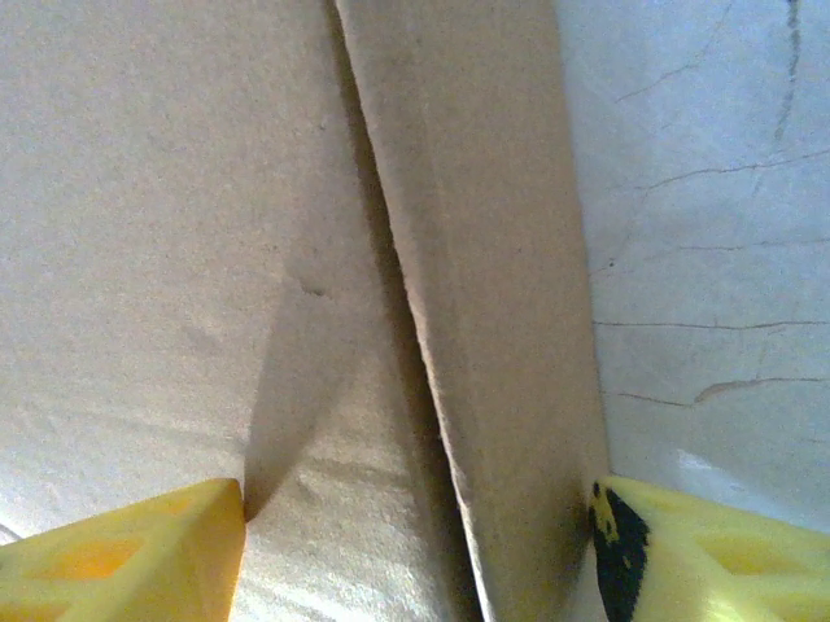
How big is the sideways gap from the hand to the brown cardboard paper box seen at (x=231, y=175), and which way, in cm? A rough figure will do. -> 3 cm to the left
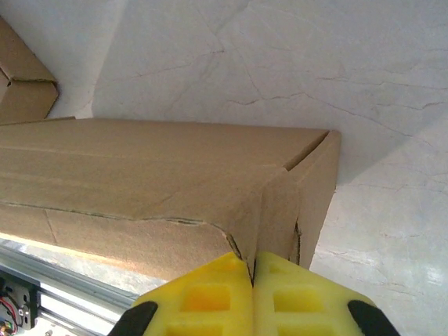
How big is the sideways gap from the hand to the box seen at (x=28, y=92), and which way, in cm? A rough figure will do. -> 24 cm to the left
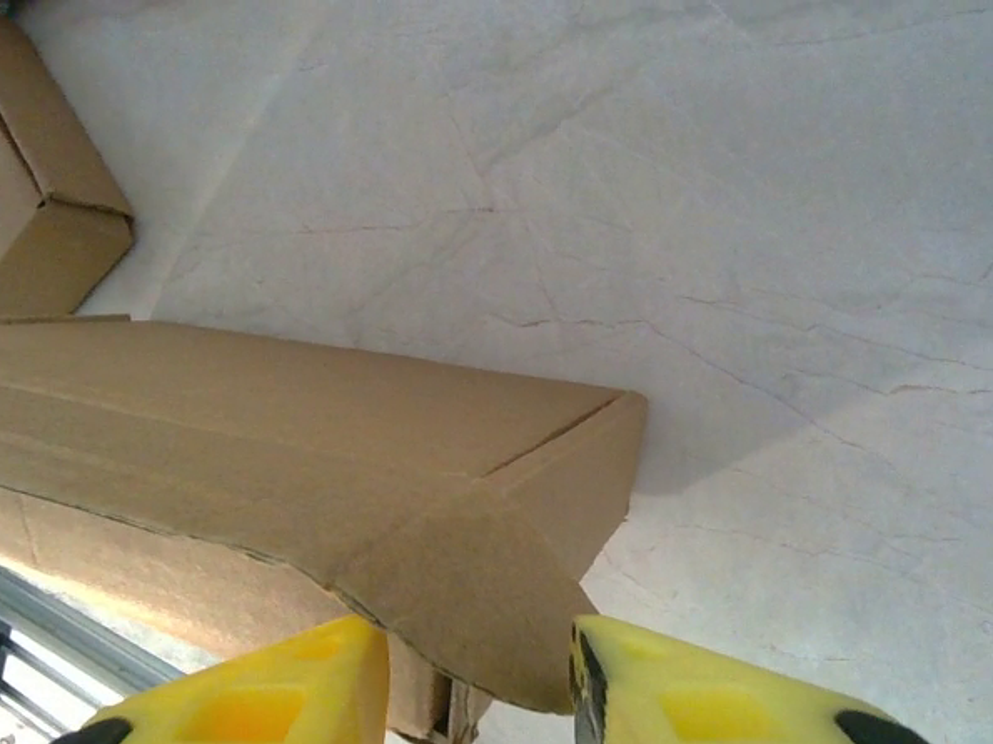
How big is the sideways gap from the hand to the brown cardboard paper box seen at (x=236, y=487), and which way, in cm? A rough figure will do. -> 4 cm to the left
